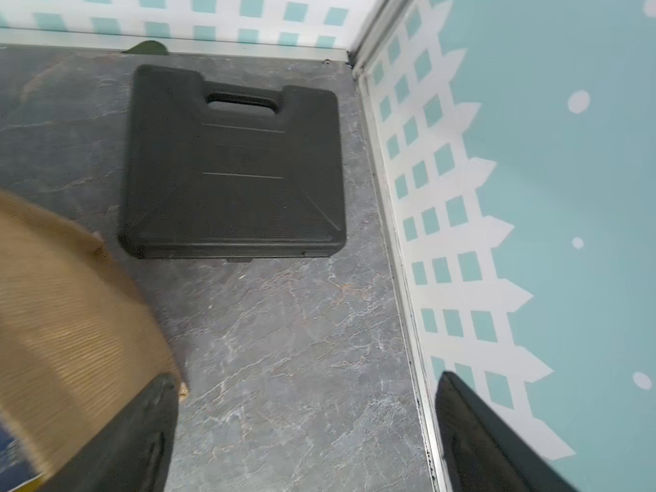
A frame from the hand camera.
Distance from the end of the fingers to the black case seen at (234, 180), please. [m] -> Approx. 0.270 m.
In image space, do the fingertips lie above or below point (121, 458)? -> Above.
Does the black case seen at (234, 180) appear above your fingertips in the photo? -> Yes.
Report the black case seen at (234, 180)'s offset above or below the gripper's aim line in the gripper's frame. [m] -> 0.034 m down.
